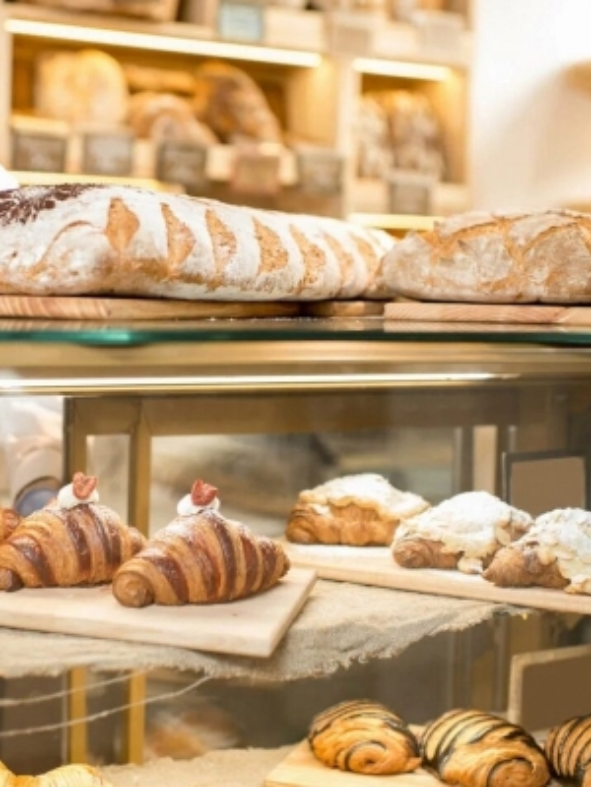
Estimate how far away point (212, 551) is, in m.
1.392
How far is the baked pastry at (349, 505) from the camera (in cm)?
165.1
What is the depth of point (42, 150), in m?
3.096
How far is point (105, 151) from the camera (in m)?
3.227
